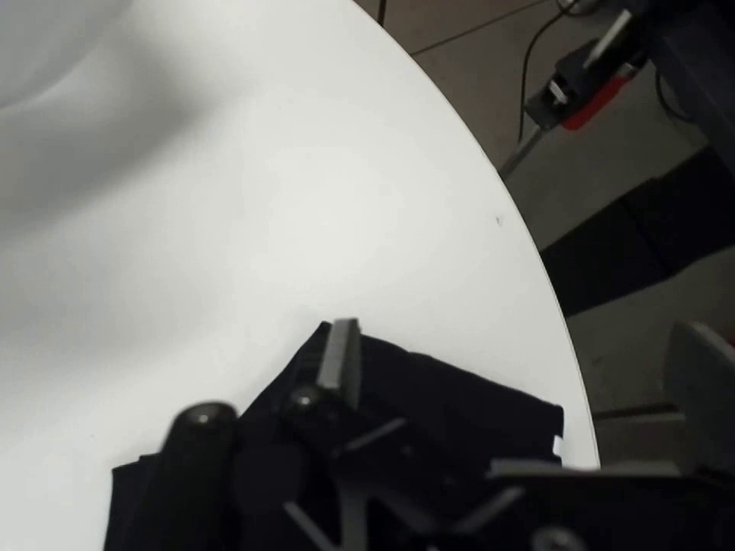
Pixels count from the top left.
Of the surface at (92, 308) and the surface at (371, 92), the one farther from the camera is the surface at (371, 92).
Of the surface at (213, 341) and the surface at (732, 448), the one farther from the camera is the surface at (213, 341).
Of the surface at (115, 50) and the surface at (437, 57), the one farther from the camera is the surface at (437, 57).
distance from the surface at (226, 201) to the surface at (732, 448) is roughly 0.315 metres
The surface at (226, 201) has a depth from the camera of 0.371 metres.
